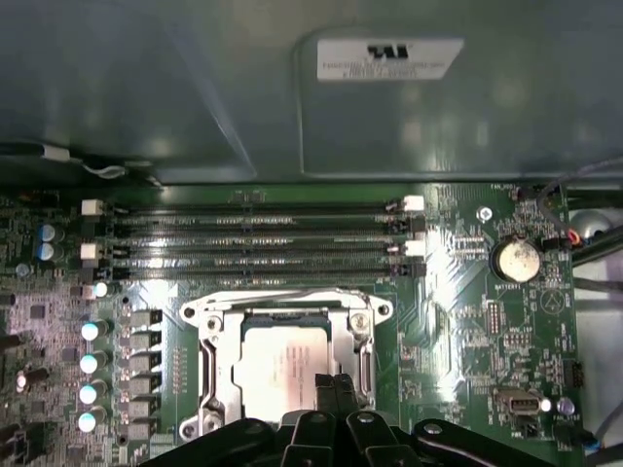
1. Let me know the depth of the cpu cover near x=285, y=309.
[A] 35.6 centimetres [B] 18.2 centimetres
B
2. From where this photo was taken, how far away is the surface at x=181, y=168?
[A] 17.8 centimetres [B] 91.1 centimetres [C] 30.6 centimetres [D] 52.8 centimetres
A
3. Is it the case that the surface at x=185, y=67 is closer to the camera than the surface at x=289, y=291?
[A] Yes [B] No
A
4. How far apart, point to point, are the cpu cover near x=285, y=309 and the surface at x=46, y=50?
[A] 93.2 centimetres [B] 48.6 centimetres [C] 13.2 centimetres [D] 25.4 centimetres
C
5. Work out how far the surface at x=223, y=361 is from the camera's viewpoint.
[A] 34.9 centimetres [B] 17.9 centimetres
B
6. Ranking the surface at x=200, y=421 and the surface at x=46, y=50 by distance from the camera, which comes out farther?
[A] the surface at x=46, y=50 [B] the surface at x=200, y=421
B
